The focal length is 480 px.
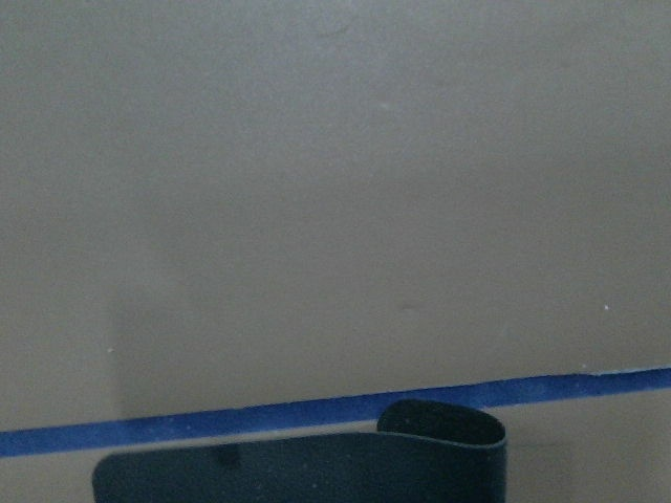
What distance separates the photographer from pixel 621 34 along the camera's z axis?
0.556 feet

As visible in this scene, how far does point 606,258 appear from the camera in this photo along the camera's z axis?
176mm

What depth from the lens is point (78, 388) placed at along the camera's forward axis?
180 mm

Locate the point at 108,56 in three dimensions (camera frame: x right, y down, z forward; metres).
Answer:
(-0.081, -0.068, 0.171)

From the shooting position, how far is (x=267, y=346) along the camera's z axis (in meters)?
0.179

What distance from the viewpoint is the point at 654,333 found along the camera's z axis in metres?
0.177

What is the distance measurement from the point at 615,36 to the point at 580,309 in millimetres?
98

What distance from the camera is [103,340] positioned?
0.179 m

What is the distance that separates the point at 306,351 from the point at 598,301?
4.25 inches

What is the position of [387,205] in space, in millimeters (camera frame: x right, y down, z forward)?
(18, -16, 175)

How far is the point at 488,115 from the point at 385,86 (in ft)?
0.124

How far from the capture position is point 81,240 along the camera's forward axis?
0.176 m

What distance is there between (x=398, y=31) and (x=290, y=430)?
149 millimetres

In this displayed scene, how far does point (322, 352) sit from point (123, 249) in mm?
82

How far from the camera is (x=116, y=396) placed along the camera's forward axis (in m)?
0.180

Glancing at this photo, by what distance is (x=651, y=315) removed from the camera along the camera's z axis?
17.7 cm

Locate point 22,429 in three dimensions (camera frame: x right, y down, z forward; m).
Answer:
(-0.118, 0.068, 0.182)

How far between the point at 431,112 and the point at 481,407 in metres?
0.109
